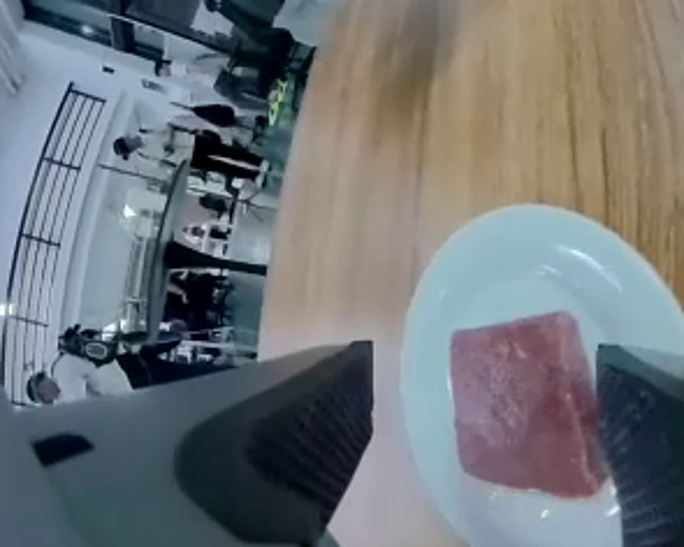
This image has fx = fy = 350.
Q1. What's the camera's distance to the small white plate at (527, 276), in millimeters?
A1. Maybe 133mm.

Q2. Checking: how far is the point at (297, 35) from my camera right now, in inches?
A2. About 123in.

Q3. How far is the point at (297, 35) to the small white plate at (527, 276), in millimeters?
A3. I'd say 3822mm.

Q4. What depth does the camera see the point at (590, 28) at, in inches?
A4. It's 4in away.

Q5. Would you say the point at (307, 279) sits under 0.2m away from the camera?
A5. No.

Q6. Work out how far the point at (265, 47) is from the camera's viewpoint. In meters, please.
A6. 2.98m, roughly.

